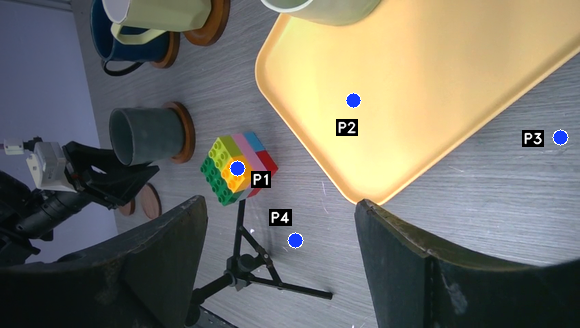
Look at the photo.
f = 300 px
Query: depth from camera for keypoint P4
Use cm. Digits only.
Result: 38.6
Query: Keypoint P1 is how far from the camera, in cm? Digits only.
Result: 34.6
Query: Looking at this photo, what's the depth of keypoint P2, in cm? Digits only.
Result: 29.4
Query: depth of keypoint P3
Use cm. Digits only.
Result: 20.2
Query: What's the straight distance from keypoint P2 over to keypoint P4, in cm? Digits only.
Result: 19.3
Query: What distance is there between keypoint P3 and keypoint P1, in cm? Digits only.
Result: 28.6
